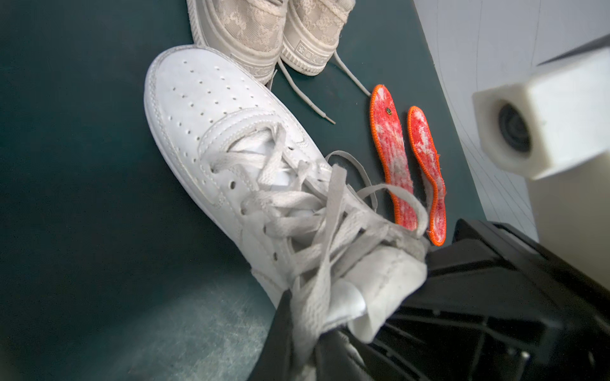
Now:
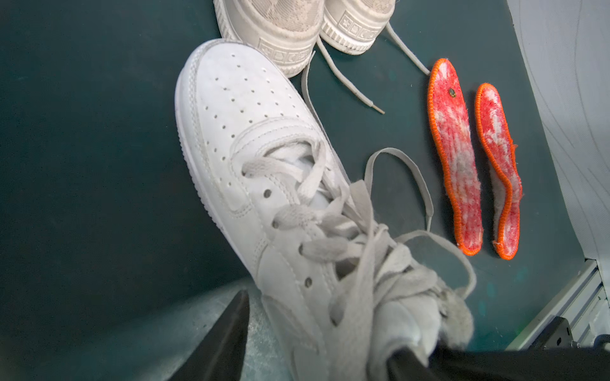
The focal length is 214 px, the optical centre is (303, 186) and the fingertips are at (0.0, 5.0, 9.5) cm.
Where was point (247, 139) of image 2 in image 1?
[210, 138]
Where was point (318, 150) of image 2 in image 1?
[277, 134]
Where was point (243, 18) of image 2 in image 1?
[217, 37]
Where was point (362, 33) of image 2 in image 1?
[315, 59]
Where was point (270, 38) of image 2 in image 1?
[240, 55]
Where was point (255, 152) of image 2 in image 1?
[219, 149]
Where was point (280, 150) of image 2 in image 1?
[241, 141]
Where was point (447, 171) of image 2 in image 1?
[387, 172]
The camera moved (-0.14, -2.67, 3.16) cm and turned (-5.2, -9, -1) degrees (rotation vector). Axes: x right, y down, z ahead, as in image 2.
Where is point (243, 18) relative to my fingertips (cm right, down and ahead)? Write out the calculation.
In image 1: (217, 37)
Lens distortion: small
With the camera's turn undone = (217, 37) rotated by (5.2, 9, 1) degrees = (252, 13)
Shift in x = 252 - 243 = 9 px, too small to triangulate
Depth ≈ 14.4 cm
Right of the camera ≈ -4.0 cm
Down from the camera ≈ -10.6 cm
Offset = (right, down, depth) - fingertips = (-4.0, -10.6, 14.4) - (0.0, 5.0, 9.5) = (-4.0, -15.6, 4.9) cm
Would closing now pinch that exact spot? no
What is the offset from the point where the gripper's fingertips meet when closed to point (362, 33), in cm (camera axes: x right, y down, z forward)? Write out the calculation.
In image 1: (315, 59)
Lens distortion: small
With the camera's turn undone = (315, 59) rotated by (5.2, 9, 1) degrees = (354, 28)
Shift in x = 354 - 362 = -8 px, too small to triangulate
Depth ≈ 19.7 cm
Right of the camera ≈ 5.5 cm
Down from the camera ≈ -13.2 cm
Offset = (right, down, depth) - fingertips = (5.5, -13.2, 19.7) - (0.0, 5.0, 9.5) = (5.5, -18.2, 10.2) cm
Would closing now pinch that exact spot? no
